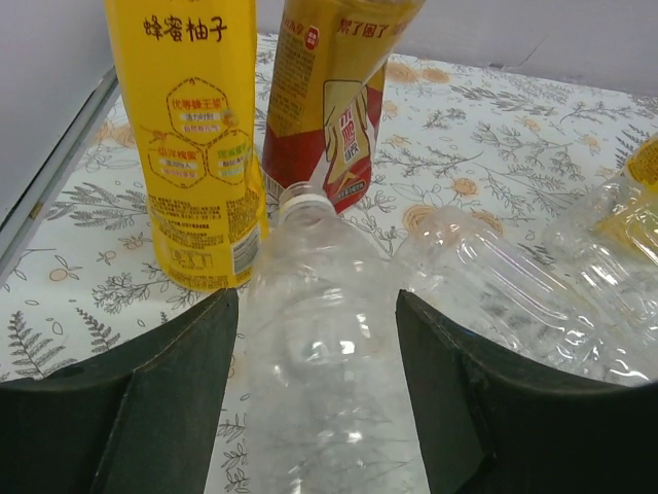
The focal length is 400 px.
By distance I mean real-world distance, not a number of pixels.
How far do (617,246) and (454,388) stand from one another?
0.273 m

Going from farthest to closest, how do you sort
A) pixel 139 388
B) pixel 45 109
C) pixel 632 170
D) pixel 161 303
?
pixel 45 109 → pixel 632 170 → pixel 161 303 → pixel 139 388

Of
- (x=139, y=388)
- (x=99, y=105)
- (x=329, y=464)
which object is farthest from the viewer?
(x=99, y=105)

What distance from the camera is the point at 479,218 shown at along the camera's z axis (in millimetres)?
292

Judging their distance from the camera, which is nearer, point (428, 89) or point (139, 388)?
point (139, 388)

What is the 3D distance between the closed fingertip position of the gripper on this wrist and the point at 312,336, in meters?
0.075

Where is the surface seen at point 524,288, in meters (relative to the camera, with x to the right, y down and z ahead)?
(0.131, 0.024, 0.258)

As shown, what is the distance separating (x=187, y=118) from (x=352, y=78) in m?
0.088

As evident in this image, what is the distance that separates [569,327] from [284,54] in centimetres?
22.6

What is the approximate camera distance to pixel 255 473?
0.175 meters

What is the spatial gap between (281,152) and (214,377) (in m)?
0.143

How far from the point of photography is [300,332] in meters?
0.218

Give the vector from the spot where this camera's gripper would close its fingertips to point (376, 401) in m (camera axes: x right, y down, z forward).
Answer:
(0.029, 0.058, 0.052)

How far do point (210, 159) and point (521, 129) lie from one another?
32.9 centimetres

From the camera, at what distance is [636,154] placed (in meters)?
0.268

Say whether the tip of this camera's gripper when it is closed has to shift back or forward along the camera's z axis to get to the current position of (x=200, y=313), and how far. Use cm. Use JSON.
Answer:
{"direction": "back", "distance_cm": 3.5}

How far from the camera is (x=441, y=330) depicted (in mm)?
102

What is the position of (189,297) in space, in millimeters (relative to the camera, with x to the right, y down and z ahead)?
(-72, 26, 222)

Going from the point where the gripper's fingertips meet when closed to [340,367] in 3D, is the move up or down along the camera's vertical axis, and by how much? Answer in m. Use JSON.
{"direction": "down", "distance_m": 0.043}

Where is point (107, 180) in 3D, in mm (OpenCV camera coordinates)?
(-142, -47, 266)

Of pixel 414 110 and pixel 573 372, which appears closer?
pixel 573 372

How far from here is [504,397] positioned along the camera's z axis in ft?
0.208

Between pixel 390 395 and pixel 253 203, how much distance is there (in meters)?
0.118

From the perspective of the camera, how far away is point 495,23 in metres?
0.410

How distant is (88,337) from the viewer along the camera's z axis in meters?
0.202

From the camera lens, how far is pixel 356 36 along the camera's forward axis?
0.574ft

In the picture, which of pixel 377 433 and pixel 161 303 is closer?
pixel 377 433
